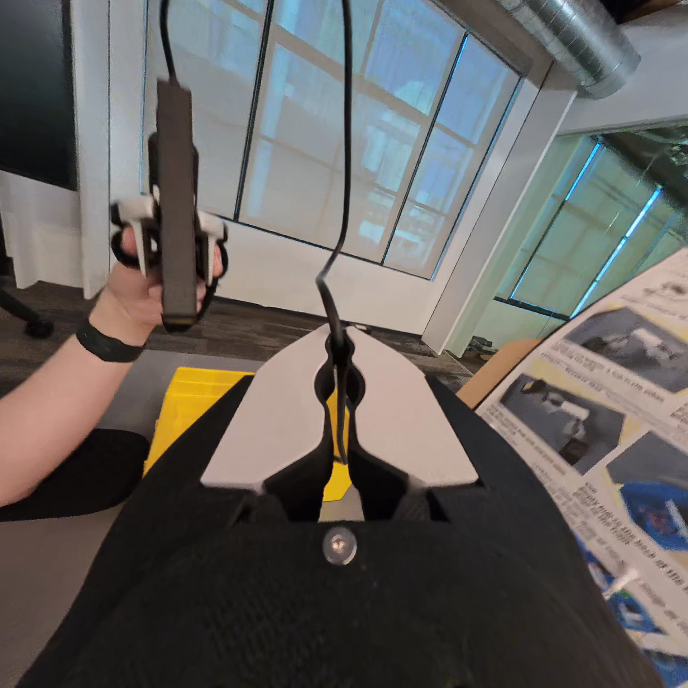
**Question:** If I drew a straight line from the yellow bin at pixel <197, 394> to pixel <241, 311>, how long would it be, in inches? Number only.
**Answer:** 94.2

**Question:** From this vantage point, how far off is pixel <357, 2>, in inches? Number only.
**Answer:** 84.8

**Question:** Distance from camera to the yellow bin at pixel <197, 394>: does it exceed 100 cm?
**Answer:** No

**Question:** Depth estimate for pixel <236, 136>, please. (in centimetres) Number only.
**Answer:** 230.3

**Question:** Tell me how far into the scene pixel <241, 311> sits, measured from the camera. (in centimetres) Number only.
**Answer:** 275.4

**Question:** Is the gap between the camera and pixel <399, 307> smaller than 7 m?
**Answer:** Yes

